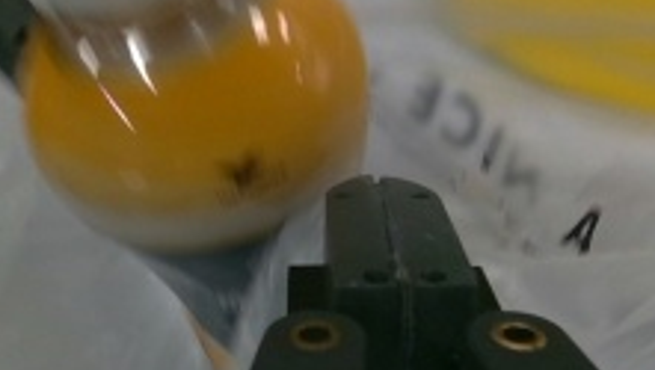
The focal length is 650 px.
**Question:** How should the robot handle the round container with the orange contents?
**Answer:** Grip it gently but firmly and keep it upright, since its smooth, rounded surface could slip.

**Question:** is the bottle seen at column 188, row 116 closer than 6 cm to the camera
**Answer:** no

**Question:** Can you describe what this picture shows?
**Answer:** A close-up from a robot's gripper shows its closed black jaws in front of a round, shiny container with orange contents, with whitish plastic printed with dark letters around it and a blurry yellow object at the upper right.

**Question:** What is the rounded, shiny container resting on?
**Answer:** It is resting on a translucent white plastic bag.

